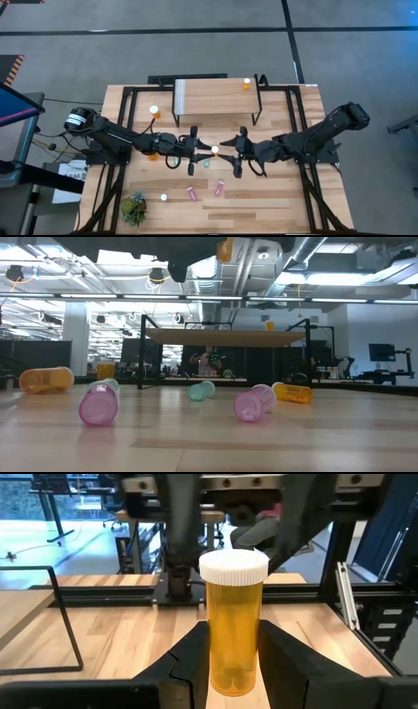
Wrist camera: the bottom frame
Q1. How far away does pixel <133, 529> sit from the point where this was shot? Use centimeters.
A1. around 179.7 cm

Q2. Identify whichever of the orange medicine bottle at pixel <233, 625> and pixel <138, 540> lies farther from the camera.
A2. pixel <138, 540>

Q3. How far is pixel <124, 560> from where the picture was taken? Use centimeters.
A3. around 241.7 cm

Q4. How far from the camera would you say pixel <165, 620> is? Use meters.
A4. around 0.536 m

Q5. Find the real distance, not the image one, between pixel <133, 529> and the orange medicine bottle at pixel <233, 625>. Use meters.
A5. around 1.853 m

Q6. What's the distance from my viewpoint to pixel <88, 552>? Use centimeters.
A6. around 325.1 cm

